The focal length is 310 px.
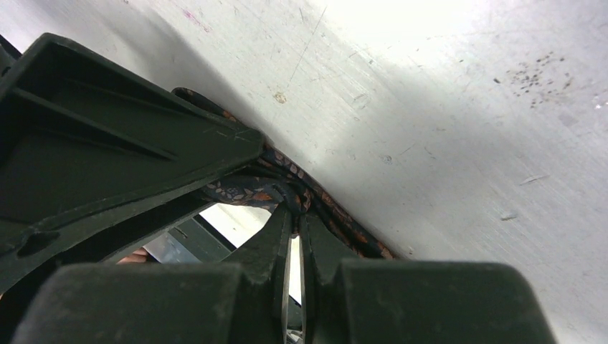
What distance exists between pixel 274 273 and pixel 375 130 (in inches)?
2.04

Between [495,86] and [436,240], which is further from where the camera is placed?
[436,240]

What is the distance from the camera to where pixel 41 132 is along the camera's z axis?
0.329 feet

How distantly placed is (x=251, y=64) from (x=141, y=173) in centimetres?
5.3

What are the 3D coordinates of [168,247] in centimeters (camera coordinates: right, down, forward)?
(-21.2, 12.1, 49.4)

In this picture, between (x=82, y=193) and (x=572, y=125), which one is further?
(x=82, y=193)

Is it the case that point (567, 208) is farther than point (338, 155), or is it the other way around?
point (338, 155)

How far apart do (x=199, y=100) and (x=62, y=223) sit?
0.241 ft

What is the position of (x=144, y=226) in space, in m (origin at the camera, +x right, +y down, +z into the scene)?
(-0.068, 0.024, 0.134)

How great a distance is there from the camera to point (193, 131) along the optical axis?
12.0 centimetres

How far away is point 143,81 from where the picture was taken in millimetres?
115

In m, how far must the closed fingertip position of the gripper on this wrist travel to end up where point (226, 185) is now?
0.03

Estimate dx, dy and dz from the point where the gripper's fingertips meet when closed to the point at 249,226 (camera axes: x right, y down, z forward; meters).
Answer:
(-0.034, 0.021, 0.072)

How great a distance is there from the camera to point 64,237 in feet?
0.29

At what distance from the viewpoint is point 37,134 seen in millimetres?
100

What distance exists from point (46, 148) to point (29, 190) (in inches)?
0.58

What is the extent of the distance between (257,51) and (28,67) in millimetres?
69

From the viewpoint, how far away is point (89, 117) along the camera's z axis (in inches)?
4.24

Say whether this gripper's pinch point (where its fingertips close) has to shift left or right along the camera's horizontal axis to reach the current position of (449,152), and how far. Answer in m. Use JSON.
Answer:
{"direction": "right", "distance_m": 0.044}

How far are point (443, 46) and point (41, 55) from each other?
118 mm

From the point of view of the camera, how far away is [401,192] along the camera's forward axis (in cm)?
10.7

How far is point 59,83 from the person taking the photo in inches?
4.23

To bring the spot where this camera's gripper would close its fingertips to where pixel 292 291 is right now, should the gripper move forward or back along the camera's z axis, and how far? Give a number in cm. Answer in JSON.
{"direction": "forward", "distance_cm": 11.7}

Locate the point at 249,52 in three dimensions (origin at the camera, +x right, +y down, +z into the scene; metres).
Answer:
(-0.018, -0.041, 0.106)

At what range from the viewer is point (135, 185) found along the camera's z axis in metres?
0.10
